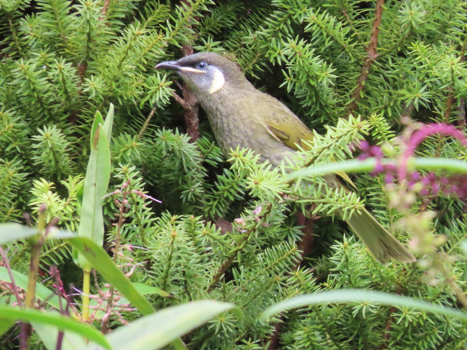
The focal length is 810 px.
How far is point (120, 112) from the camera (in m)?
0.400
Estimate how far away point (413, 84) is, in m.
0.409
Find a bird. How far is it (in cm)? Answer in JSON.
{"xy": [266, 132], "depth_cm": 49.2}
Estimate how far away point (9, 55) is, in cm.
40.3
